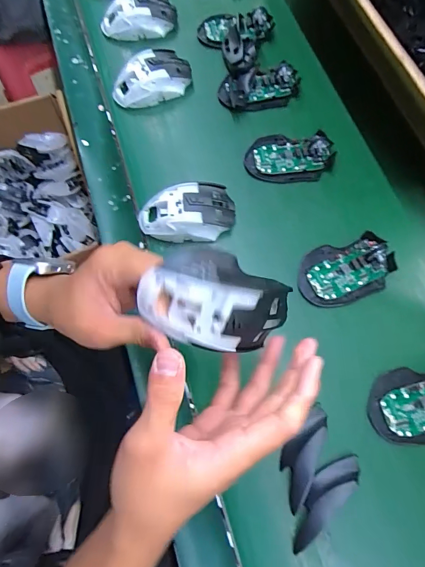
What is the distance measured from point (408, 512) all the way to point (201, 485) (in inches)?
10.70

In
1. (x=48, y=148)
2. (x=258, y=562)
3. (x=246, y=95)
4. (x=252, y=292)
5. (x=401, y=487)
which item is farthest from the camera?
(x=48, y=148)

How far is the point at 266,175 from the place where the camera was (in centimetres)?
46.5

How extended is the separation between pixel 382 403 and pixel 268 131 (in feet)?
1.196

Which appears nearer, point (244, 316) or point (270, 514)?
point (244, 316)

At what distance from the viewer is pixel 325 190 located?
0.468 m

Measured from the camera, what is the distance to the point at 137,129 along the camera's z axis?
0.491 meters

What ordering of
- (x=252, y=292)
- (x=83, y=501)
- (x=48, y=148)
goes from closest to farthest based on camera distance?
1. (x=252, y=292)
2. (x=83, y=501)
3. (x=48, y=148)

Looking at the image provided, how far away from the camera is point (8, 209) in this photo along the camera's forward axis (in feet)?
2.465

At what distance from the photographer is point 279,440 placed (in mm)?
220

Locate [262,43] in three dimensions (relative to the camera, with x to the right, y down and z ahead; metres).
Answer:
(0.075, -0.360, 0.536)

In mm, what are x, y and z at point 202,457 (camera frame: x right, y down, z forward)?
(-6, 107, 221)

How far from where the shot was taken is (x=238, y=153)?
48.3 cm

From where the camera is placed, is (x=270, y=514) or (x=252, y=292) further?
(x=270, y=514)

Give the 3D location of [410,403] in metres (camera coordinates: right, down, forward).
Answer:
(0.205, 0.124, 0.371)

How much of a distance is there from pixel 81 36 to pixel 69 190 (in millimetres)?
320

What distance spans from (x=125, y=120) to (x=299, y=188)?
0.259 metres

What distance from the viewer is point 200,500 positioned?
0.725 feet

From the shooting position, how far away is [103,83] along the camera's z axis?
0.516 metres

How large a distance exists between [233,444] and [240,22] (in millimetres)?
579

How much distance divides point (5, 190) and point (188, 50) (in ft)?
1.569

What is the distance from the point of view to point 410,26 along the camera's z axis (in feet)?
1.433

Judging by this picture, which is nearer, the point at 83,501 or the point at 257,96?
the point at 83,501
